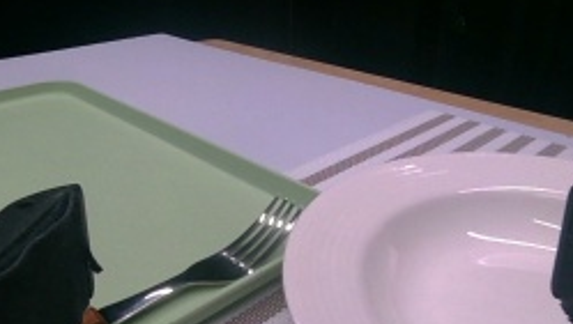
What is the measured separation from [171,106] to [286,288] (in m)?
0.33

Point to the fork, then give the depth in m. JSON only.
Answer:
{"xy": [233, 260], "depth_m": 0.237}

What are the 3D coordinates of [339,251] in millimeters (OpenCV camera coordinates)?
(21, 36, 198)

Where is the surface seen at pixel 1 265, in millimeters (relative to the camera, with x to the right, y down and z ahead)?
(-38, 14, 64)

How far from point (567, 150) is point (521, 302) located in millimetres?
200

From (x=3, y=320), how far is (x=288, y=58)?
25.87 inches

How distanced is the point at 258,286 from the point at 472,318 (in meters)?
0.09

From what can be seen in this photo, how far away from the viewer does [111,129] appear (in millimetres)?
403

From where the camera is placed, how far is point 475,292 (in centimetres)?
21.5

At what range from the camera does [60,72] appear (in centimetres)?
59.2

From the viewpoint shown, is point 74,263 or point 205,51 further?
point 205,51

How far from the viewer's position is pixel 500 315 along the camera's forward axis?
20.3 centimetres

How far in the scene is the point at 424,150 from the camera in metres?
0.37

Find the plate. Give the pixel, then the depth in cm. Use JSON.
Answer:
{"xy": [479, 286], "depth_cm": 21.9}

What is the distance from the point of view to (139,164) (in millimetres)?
341

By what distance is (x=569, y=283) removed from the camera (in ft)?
0.27

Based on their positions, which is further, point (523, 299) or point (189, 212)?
point (189, 212)

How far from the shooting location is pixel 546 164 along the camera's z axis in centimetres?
26.2

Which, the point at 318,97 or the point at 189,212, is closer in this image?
the point at 189,212
